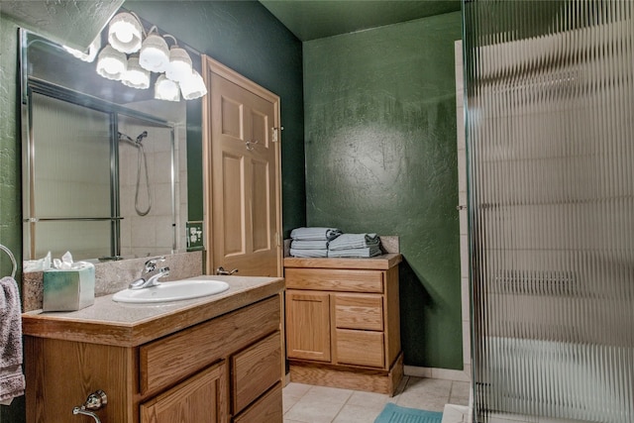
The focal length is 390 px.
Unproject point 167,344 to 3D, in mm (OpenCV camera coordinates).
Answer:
(-436, 388, 1148)

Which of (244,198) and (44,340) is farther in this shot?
(244,198)

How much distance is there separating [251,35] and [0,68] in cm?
162

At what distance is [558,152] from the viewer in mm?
741

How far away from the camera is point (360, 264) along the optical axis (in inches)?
102

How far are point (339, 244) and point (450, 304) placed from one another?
934 millimetres

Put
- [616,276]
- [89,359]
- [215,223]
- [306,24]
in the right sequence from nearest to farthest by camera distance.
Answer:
1. [616,276]
2. [89,359]
3. [215,223]
4. [306,24]

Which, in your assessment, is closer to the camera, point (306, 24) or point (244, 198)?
point (244, 198)

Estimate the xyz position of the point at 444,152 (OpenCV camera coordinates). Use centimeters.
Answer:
(93, -43, 286)

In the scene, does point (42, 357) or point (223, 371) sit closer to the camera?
point (42, 357)

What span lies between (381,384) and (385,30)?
2.59 m

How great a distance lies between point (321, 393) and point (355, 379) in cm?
24

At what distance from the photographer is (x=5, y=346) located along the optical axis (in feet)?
3.43

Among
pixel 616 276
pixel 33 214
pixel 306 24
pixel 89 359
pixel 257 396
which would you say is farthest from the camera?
pixel 306 24

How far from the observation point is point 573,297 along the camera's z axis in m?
0.74

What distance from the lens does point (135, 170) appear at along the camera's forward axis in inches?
67.6

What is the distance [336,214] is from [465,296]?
1131mm

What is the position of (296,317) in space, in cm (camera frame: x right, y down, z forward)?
(-14, 74, 274)

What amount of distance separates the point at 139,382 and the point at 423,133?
97.8 inches

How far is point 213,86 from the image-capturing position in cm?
217

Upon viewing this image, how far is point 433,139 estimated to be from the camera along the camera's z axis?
9.49 ft

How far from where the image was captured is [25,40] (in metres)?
1.28

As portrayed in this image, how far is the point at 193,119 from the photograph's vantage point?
202 centimetres
